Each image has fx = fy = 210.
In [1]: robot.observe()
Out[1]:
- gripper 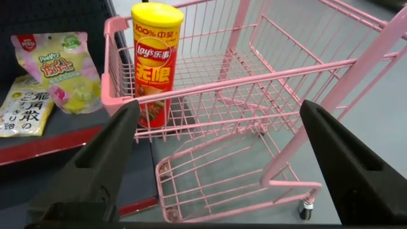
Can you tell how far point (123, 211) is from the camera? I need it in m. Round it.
0.81
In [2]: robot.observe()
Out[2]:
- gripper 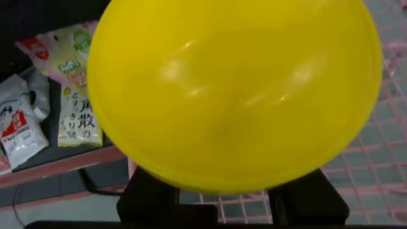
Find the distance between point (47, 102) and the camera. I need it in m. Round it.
0.55
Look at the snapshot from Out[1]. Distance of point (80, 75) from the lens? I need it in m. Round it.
0.51
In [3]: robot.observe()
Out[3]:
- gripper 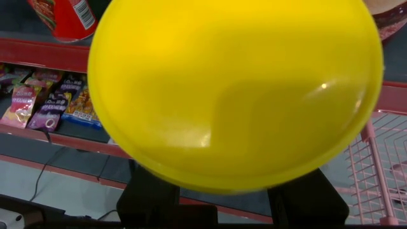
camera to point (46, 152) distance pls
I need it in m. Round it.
1.10
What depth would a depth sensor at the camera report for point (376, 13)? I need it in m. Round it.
0.19
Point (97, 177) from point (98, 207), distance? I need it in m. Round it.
0.16
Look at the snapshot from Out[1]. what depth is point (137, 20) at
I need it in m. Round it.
0.26
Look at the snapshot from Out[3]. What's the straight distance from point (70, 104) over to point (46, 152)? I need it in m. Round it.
0.57
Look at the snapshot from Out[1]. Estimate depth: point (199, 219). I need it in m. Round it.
0.82
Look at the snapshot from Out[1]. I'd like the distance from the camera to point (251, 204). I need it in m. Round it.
0.88
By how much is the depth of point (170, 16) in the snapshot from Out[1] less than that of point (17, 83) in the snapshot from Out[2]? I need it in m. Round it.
0.27
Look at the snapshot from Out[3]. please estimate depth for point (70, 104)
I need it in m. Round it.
0.73
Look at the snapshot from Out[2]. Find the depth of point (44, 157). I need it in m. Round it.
0.52
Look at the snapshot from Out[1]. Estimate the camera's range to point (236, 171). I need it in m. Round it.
0.98
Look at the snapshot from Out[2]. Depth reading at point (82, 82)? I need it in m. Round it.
0.37
